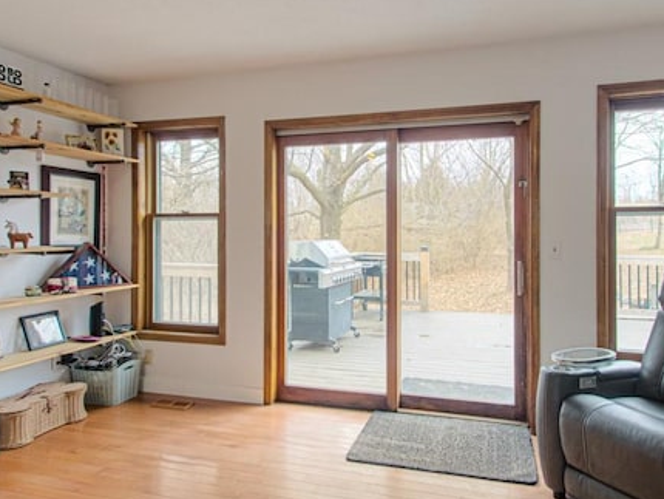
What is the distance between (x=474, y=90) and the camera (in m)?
3.33

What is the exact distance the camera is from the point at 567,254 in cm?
314

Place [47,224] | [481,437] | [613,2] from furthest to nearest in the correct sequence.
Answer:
1. [47,224]
2. [481,437]
3. [613,2]

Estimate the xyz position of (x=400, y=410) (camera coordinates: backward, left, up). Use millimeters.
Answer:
(-3693, -533, -1217)

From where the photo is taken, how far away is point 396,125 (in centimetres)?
361

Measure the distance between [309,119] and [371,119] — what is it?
0.50m

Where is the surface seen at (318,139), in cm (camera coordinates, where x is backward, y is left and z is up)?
(-389, 9, 88)

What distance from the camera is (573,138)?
3.11 m

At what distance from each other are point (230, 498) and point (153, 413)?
5.01 ft

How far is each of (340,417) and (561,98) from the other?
9.03 feet

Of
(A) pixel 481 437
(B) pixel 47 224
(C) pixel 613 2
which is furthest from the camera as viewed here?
(B) pixel 47 224

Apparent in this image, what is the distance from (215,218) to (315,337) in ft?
4.31

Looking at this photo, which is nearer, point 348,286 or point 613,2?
point 613,2

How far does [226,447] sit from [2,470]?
1240 millimetres

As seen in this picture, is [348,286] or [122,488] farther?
[348,286]

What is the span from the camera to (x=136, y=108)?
169 inches

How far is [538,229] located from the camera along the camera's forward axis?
3.21 meters

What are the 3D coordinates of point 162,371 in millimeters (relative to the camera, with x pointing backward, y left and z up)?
(-4284, 1423, -1033)

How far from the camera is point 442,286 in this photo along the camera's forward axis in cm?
365

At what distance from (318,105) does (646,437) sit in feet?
9.74

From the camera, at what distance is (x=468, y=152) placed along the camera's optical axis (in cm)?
353

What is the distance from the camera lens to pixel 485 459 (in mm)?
2878
